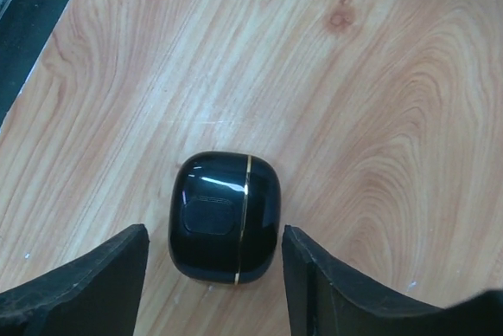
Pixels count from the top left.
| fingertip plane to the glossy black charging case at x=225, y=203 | 0.3 inches. |
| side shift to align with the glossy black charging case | Right: 0.2 inches. |
